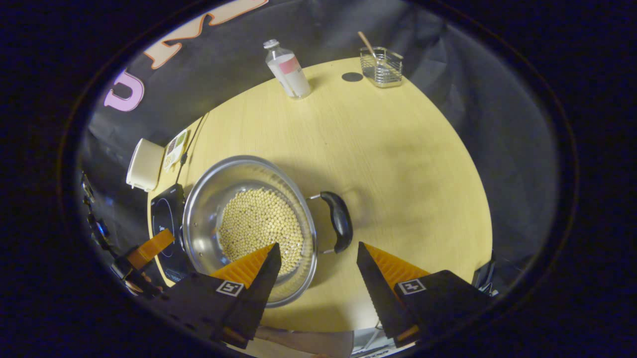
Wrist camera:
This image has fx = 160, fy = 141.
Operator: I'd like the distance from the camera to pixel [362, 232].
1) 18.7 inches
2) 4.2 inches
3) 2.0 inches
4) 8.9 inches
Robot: 4) 8.9 inches
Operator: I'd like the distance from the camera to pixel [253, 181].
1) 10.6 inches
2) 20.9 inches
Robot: 1) 10.6 inches
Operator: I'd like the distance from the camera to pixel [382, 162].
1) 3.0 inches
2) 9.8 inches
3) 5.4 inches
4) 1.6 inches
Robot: 2) 9.8 inches
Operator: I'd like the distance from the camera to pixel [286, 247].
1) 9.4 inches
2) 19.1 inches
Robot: 1) 9.4 inches
